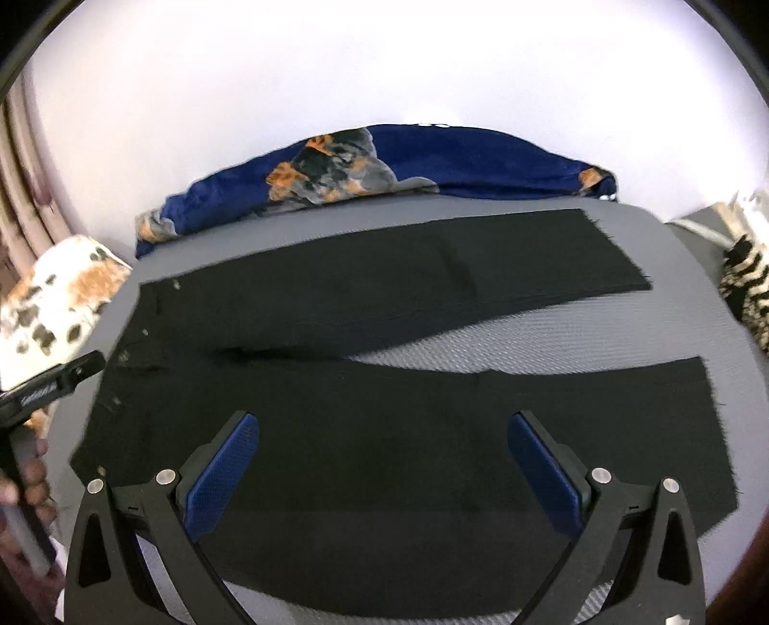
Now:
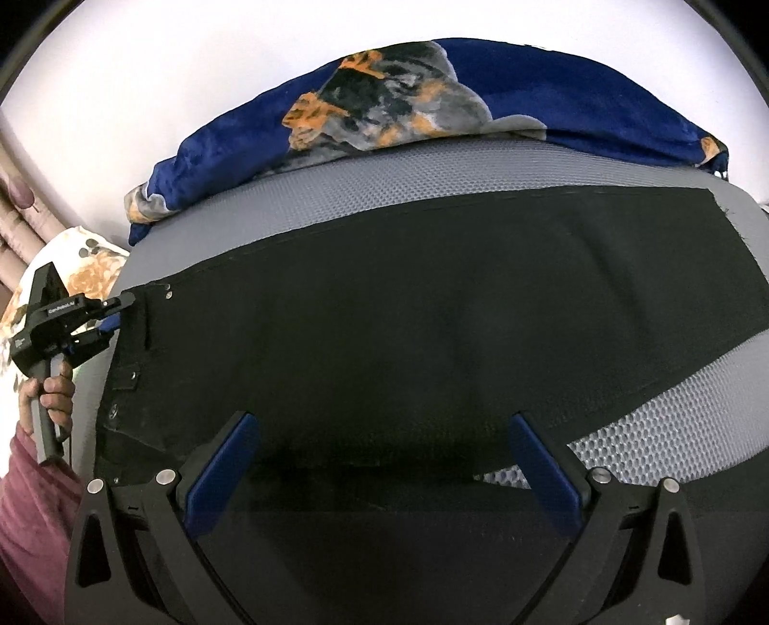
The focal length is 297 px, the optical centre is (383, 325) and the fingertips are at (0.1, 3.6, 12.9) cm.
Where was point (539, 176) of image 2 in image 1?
[424, 216]
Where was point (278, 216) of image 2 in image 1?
[257, 242]
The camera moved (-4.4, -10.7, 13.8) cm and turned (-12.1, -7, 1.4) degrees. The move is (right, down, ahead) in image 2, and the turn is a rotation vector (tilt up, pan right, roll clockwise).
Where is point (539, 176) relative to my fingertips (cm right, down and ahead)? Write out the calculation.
Match in image 1: (424, 216)
Lens distortion: too large to triangulate
Estimated depth ≈ 22.9 cm
Right of the camera ≈ 15.0 cm
Down from the camera ≈ -14.3 cm
Offset = (right, down, depth) − fingertips = (15.0, -14.3, 22.9) − (0.1, 3.6, 12.9) = (14.9, -17.9, 10.0) cm
Would the fingertips close on that exact spot? no
